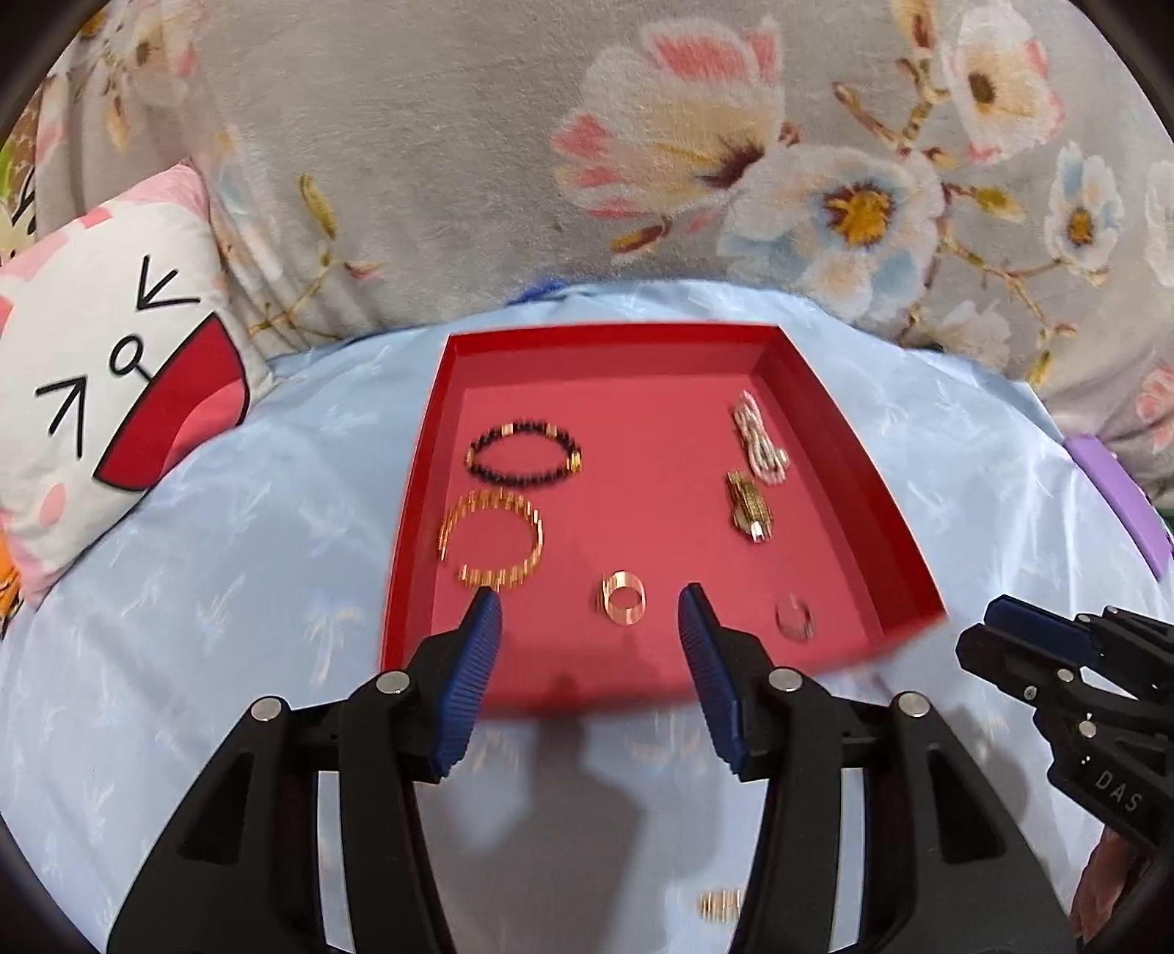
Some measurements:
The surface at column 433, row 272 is 80 mm above the bed.
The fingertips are 81 mm off the bed.
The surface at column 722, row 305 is 60 mm above the bed.
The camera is 196 mm above the bed.
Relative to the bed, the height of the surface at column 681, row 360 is 38 mm.
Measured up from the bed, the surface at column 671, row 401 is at 19 mm.
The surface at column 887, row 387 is 35 mm above the bed.
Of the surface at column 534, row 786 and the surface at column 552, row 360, the surface at column 534, row 786 is lower.
